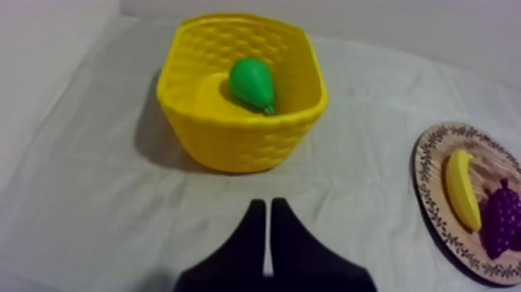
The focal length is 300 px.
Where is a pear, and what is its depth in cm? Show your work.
Location: (252, 84)
Edges: (248, 57), (253, 111)
Span in pixels = sqrt((253 - 248)**2 + (111 - 57)**2) = 54 px
Real span ~ 8.3 cm
Distance from the camera = focal length * real span / span in pixels = 300 * 8.3 / 54 = 46.1 cm
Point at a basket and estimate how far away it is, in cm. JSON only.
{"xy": [240, 144], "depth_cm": 31.7}
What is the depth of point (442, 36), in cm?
60.2
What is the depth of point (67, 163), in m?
0.35
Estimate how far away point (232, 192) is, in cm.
36.4
